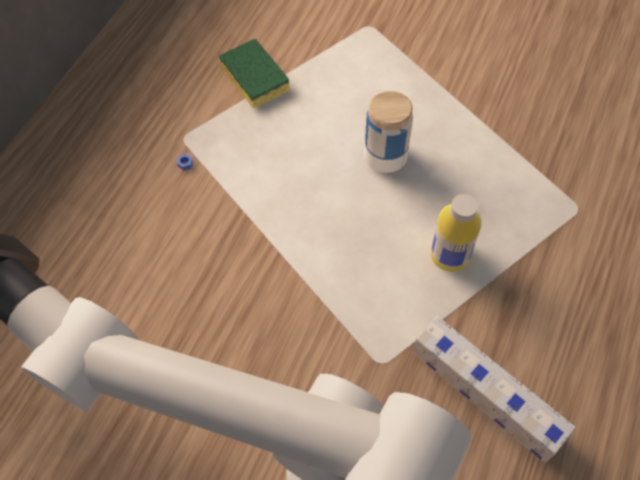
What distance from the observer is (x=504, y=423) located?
0.83 m

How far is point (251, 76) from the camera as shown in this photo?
1075mm

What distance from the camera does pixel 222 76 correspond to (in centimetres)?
111.0

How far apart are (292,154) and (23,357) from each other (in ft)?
1.44

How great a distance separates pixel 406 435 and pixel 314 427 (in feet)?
0.25

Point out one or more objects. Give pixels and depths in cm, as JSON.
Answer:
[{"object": "box", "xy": [493, 390], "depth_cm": 81.9}, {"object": "sponge", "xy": [254, 73], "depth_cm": 107.7}]

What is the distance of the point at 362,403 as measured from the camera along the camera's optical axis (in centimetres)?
63.4

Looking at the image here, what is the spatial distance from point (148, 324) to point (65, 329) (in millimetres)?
233

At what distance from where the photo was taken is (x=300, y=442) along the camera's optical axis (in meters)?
0.59

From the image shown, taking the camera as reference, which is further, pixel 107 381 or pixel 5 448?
pixel 5 448

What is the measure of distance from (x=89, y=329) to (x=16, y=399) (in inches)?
10.22

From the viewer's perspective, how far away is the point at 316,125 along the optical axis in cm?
106.0

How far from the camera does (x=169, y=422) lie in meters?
0.85

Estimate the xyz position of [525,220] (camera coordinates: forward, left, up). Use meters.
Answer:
(0.977, -0.273, 0.026)

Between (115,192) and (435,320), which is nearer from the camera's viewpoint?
(435,320)

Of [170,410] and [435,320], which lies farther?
[435,320]

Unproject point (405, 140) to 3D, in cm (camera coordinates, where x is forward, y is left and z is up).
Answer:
(96.1, -11.2, 13.0)

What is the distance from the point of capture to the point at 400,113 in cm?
93.0
